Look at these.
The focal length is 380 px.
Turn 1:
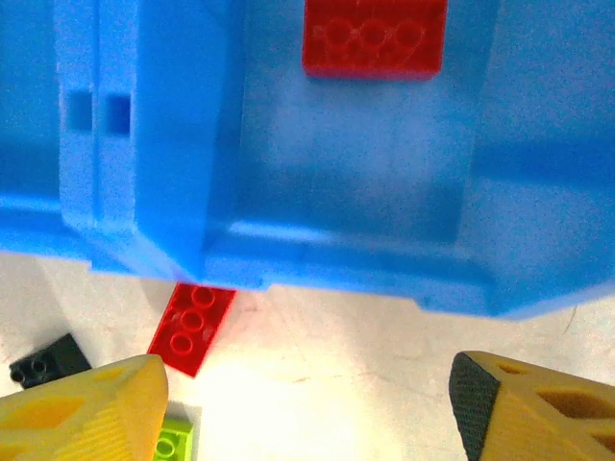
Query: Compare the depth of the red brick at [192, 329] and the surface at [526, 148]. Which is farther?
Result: The red brick at [192, 329]
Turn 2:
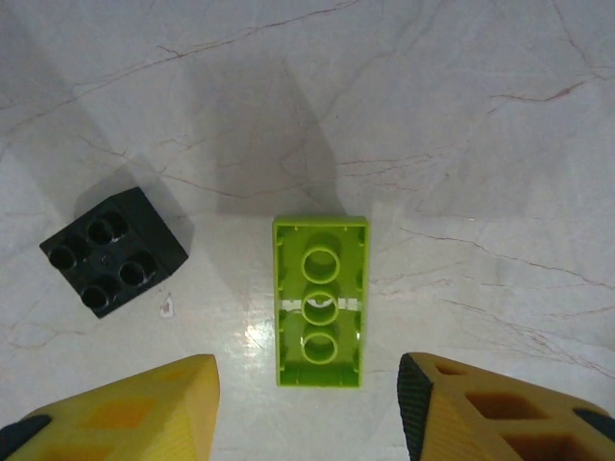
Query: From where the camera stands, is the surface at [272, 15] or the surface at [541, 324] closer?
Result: The surface at [272, 15]
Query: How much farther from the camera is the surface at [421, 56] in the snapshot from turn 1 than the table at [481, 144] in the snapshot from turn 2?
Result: 47 mm
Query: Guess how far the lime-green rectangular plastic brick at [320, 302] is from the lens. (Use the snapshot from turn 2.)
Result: About 135 mm
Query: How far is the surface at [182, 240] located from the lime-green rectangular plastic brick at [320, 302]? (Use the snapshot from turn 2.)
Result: About 56 mm
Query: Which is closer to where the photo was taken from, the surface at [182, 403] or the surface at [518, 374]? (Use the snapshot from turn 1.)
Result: The surface at [518, 374]
